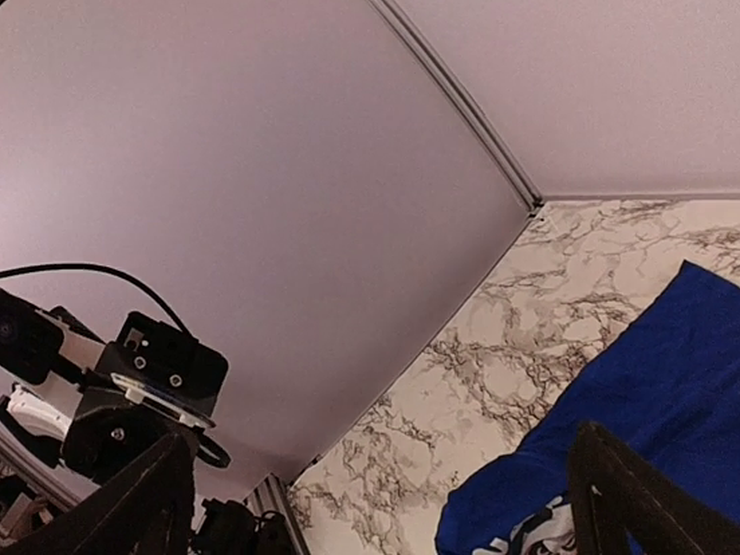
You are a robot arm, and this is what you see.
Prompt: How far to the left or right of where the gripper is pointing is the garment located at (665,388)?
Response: I'd say 288 mm to the right.

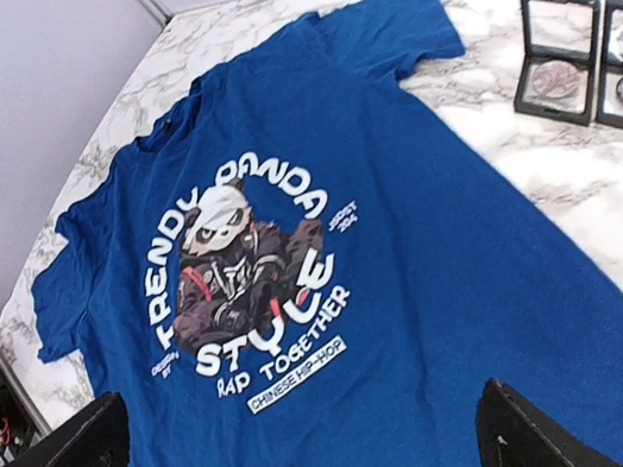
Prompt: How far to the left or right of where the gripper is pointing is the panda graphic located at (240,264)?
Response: I'd say 50 mm to the left.

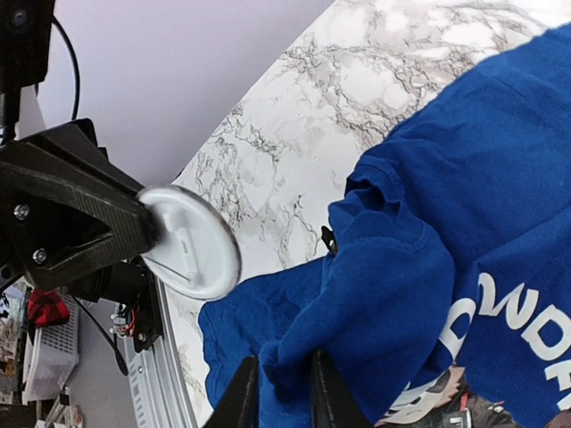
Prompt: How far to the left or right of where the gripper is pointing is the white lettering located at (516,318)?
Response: I'd say 133 mm to the right.

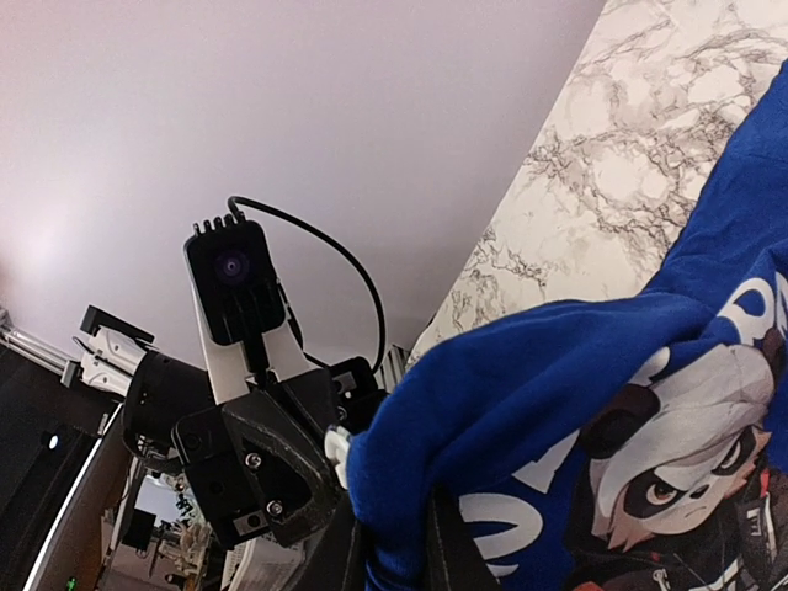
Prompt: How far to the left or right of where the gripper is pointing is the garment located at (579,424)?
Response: I'd say 46 mm to the right.

